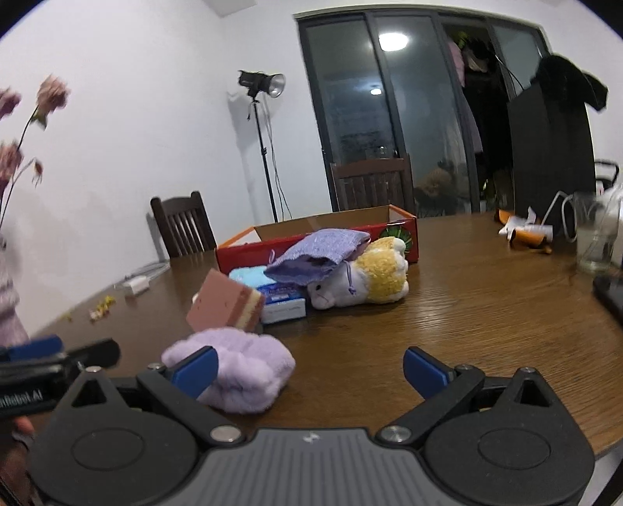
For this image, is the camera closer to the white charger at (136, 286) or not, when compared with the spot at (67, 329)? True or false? false
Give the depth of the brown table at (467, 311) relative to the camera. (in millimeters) approx. 267 mm
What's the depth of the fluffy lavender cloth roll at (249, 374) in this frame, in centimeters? approx. 18.0 cm
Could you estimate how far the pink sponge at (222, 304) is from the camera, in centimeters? approx. 27.0 cm
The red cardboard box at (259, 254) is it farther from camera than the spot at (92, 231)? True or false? false
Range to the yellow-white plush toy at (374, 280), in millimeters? approx. 301 mm
